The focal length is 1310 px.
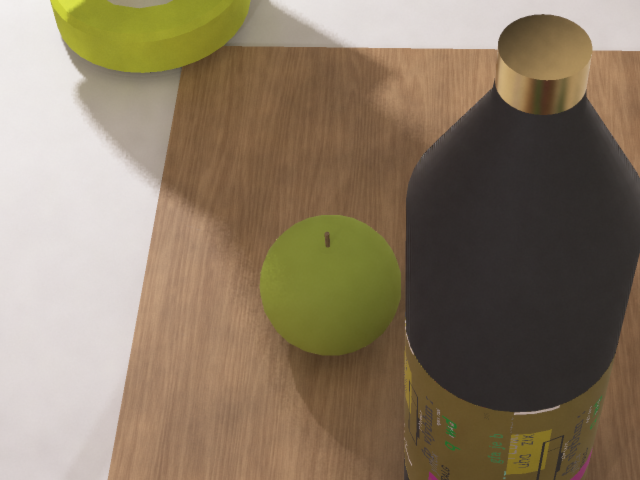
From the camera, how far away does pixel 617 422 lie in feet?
2.251

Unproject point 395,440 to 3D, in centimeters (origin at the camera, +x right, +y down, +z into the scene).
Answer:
(3.9, 10.5, 68.6)

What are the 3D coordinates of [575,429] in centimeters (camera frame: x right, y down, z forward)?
(10.6, 7.8, 54.3)

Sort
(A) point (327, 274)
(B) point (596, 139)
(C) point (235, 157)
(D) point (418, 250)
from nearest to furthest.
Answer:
1. (B) point (596, 139)
2. (D) point (418, 250)
3. (A) point (327, 274)
4. (C) point (235, 157)

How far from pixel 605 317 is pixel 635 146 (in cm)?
34.2

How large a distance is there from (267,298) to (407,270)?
194 millimetres

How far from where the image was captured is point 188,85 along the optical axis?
2.790 ft

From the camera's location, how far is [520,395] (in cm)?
50.6

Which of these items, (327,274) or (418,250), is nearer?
(418,250)

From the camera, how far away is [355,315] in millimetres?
673

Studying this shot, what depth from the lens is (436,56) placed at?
2.808ft

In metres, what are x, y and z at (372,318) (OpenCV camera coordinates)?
(0.027, 0.041, 0.679)

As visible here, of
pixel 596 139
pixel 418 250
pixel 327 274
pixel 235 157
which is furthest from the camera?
pixel 235 157

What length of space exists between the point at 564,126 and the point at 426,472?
22.0 cm

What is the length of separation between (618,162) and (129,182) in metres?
0.414

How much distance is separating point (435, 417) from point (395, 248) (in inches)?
8.86

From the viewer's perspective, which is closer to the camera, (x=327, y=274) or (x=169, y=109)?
(x=327, y=274)

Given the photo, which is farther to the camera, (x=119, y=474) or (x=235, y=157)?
(x=235, y=157)

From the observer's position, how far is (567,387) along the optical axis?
1.668 feet

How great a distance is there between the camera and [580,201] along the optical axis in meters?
0.443

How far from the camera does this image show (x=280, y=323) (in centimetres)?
68.6

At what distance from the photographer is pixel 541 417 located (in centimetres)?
52.1

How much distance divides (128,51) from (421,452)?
1.223 feet
